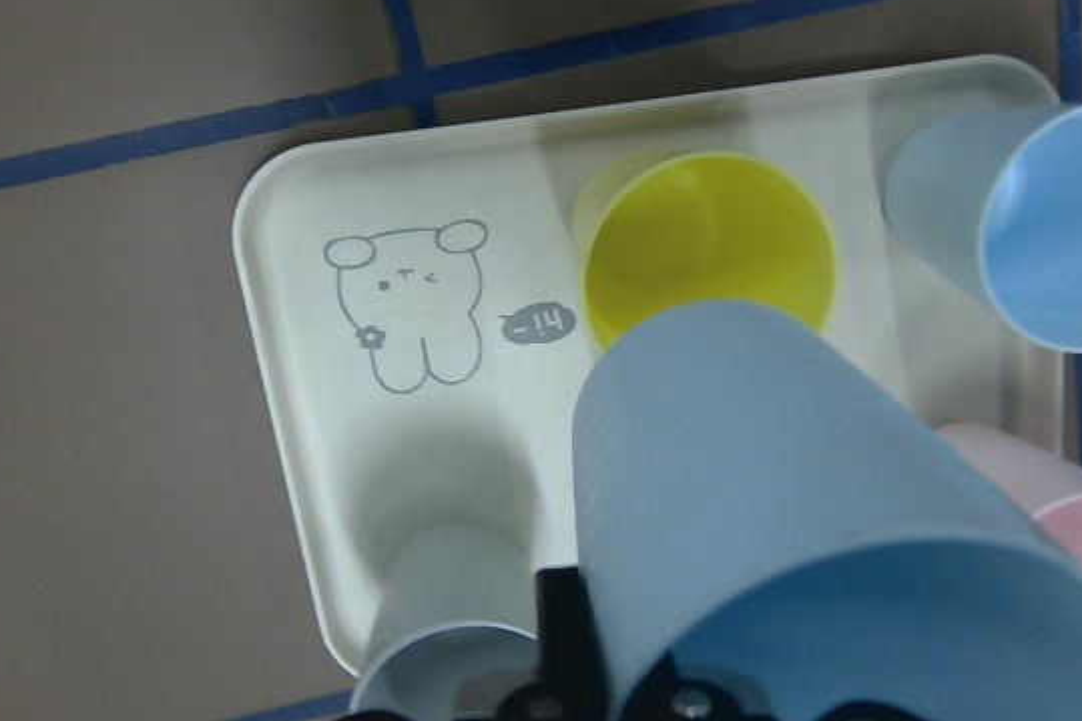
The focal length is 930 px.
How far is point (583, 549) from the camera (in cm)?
15.5
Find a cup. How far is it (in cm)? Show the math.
Location: (1028, 203)
Edges: (1020, 109), (1020, 332)
Size in the image = 332 - 109 = 223 px
Real size ≈ 7.0 cm
Distance from the camera = focal length · real size / size in the image = 930 · 7.0 / 223 = 29.2 cm
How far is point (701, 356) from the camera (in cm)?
16.8
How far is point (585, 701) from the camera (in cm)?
11.6
